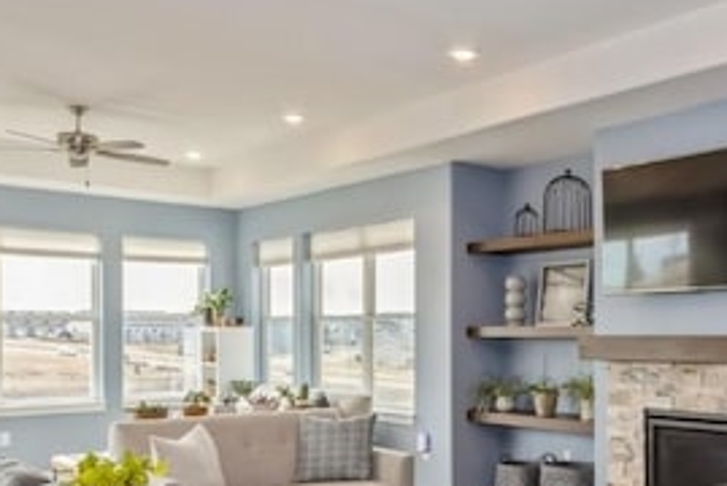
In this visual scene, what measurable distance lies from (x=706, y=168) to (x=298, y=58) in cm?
248

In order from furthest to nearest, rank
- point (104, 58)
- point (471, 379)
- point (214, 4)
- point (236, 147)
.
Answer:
point (236, 147)
point (471, 379)
point (104, 58)
point (214, 4)

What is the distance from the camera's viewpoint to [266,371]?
9.27m

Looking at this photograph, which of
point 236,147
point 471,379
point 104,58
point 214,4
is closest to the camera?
point 214,4

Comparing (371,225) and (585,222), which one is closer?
(585,222)

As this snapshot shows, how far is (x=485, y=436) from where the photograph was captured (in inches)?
266

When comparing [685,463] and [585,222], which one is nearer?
[685,463]

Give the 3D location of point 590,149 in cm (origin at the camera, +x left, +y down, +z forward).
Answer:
(-166, -68, 612)

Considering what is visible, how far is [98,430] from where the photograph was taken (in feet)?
28.7

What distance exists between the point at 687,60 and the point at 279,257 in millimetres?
5486

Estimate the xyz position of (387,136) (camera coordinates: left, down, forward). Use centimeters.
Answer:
(-22, -78, 656)

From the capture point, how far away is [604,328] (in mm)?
5360

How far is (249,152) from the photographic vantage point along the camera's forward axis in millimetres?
8259

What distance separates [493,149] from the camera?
630 centimetres

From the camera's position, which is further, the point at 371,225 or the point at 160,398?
the point at 160,398

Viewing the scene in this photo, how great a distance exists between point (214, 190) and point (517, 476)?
4.41m

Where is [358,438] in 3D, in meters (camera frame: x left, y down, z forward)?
(0.02, 1.21, 5.25)

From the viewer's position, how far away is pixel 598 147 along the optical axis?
17.9ft

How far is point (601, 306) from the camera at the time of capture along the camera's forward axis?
17.7 ft

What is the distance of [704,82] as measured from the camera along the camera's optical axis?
4.40 metres

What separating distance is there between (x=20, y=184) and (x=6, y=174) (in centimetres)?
41

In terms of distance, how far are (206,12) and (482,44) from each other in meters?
1.45

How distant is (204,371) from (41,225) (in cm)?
199
